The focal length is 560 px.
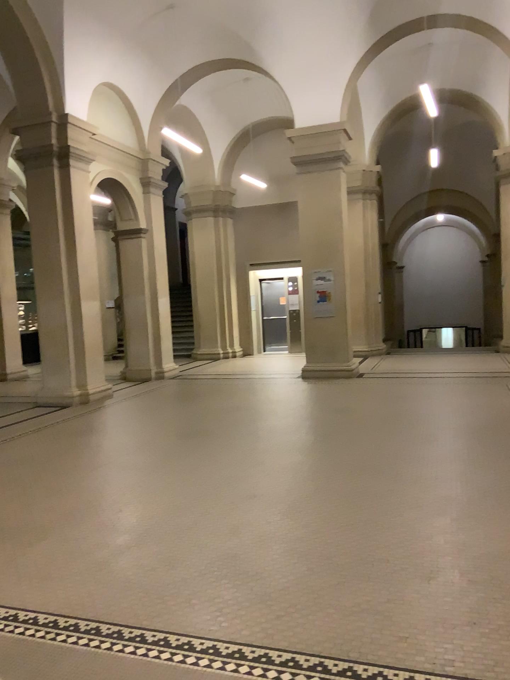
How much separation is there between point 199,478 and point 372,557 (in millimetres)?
1974

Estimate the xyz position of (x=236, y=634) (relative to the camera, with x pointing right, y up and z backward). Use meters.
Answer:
(-0.08, -1.41, -2.62)

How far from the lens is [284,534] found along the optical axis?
3.72 m

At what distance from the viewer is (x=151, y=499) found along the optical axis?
4.45 meters

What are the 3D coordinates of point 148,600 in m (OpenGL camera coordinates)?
(-0.55, -1.41, -2.97)

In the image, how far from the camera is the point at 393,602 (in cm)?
283

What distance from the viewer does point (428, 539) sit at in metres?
3.51

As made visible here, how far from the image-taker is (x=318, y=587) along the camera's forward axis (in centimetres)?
302

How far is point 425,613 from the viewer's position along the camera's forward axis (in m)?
2.72

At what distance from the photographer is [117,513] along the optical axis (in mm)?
4219

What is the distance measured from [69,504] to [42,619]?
1627mm

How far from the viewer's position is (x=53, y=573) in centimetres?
334

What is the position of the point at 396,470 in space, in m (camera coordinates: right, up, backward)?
(1.22, -1.18, -4.83)

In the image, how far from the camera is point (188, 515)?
4.11m
